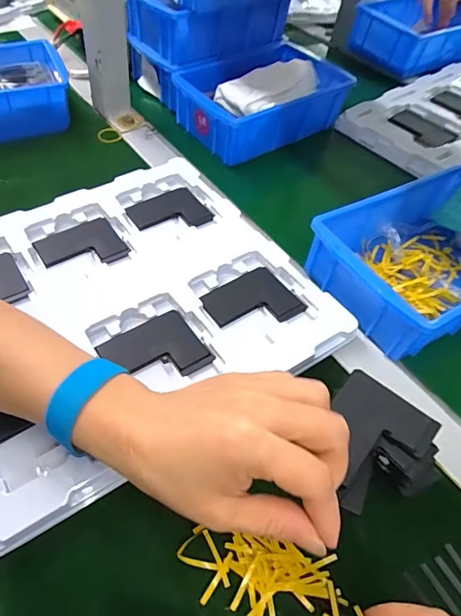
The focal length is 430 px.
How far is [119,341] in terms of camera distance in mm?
345

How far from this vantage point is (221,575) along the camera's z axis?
26.6 cm

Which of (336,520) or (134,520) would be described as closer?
(336,520)

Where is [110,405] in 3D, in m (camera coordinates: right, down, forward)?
(-0.070, 0.054, 0.232)

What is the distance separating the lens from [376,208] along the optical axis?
17.24 inches

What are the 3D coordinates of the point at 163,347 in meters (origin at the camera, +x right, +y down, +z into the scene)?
(-0.060, 0.032, 0.348)

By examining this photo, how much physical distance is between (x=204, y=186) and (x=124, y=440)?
0.332 meters

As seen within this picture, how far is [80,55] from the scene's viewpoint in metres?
0.686

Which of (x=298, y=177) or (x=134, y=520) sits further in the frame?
(x=298, y=177)

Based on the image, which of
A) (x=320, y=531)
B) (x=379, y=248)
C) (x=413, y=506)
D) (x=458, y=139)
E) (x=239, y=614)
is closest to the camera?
(x=320, y=531)

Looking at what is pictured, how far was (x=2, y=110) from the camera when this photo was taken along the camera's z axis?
47.2 centimetres

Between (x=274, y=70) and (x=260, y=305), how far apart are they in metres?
0.353

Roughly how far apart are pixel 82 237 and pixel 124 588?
0.980 ft

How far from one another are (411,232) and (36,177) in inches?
16.51

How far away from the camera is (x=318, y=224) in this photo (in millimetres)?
392

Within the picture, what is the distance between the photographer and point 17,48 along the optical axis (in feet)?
1.766

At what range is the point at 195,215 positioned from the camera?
45.6 cm

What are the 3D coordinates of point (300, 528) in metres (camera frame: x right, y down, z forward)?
(0.031, 0.108, 0.219)

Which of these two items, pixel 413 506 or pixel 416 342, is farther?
pixel 416 342

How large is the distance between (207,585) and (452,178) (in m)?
0.440

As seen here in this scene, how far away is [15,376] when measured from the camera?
239 mm

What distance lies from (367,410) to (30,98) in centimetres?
49.3

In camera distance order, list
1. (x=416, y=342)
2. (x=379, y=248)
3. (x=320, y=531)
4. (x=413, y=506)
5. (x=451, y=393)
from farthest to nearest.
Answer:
(x=451, y=393), (x=379, y=248), (x=416, y=342), (x=413, y=506), (x=320, y=531)
